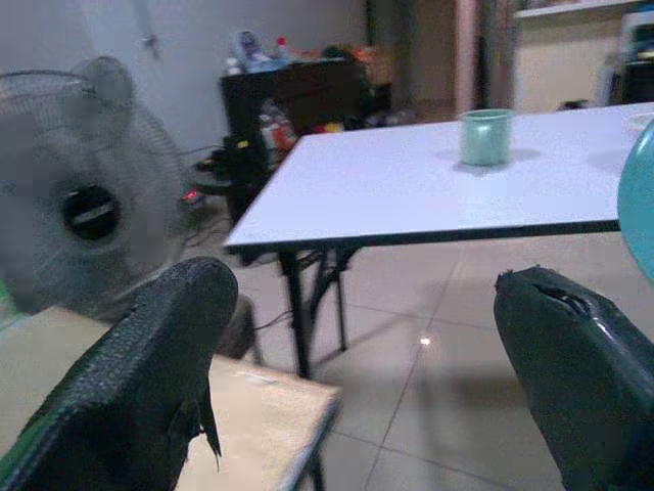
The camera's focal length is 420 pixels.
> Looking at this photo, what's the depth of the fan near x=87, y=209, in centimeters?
approx. 69.4 cm
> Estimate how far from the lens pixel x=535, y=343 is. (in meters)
approx. 0.081 m
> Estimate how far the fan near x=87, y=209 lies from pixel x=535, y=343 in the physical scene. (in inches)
approx. 30.1 in
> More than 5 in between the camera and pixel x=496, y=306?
nope
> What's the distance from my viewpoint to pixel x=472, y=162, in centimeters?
approx. 64.2 cm
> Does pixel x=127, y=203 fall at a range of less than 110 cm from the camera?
yep
